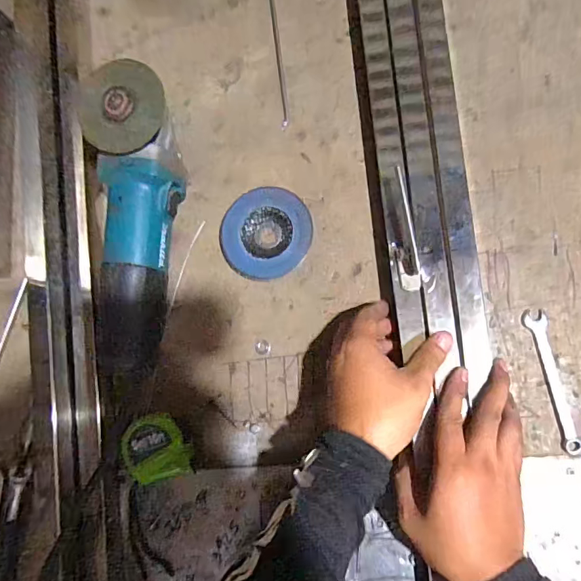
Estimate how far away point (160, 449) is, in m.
0.432
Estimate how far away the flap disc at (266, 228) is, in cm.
46.7
